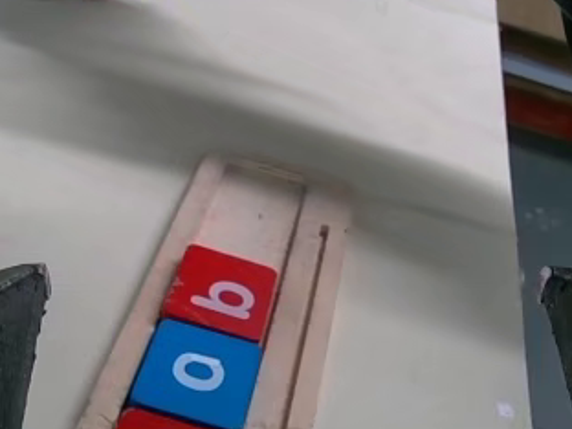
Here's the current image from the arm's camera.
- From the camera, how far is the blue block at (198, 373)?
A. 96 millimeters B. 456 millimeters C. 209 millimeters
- C. 209 millimeters
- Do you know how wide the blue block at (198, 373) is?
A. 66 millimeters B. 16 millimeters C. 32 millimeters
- C. 32 millimeters
